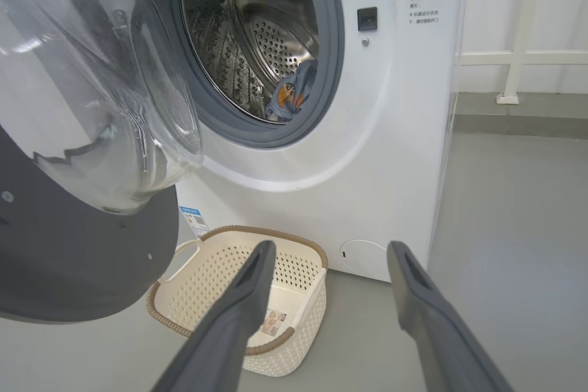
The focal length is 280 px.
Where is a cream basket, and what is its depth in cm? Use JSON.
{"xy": [182, 295], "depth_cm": 51.4}
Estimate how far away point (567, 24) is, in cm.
79.6
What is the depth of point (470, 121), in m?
0.979
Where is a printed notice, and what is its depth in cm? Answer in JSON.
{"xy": [426, 11], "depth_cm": 26.0}
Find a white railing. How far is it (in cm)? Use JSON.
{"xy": [518, 57], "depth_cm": 85.9}
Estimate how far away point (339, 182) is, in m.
0.427
